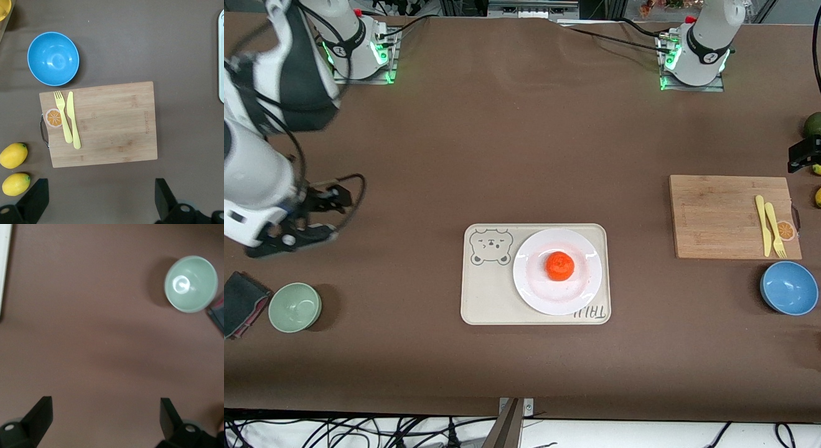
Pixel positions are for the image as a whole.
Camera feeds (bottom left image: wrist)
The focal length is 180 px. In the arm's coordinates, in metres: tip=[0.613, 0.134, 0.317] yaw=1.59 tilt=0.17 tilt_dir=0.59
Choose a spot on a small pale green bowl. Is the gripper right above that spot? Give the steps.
Small pale green bowl: pixel (190, 283)
Going straight down, the gripper lands at: (102, 327)
Offset right in the picture ≈ 0.219 m
Offset up in the picture ≈ 0.106 m
Picture right, in the arm's axes = (cos(yaw), sin(yaw)) = (cos(1.59), sin(1.59)) = (-0.019, 1.000)
Picture up, in the arm's axes = (-sin(yaw), cos(yaw)) = (-1.000, -0.019)
Move = offset right × picture right + offset up × picture up = 0.219 × (-0.019, 1.000) + 0.106 × (-1.000, -0.019) = (-0.110, 0.217) m
Goal = tip + move = (0.613, 0.134) + (-0.110, 0.217) = (0.503, 0.351) m
Length of the move = √((-0.110)² + 0.217²) = 0.243 m
Lined up (within 0.02 m)? 0.243 ≥ 0.02, so no
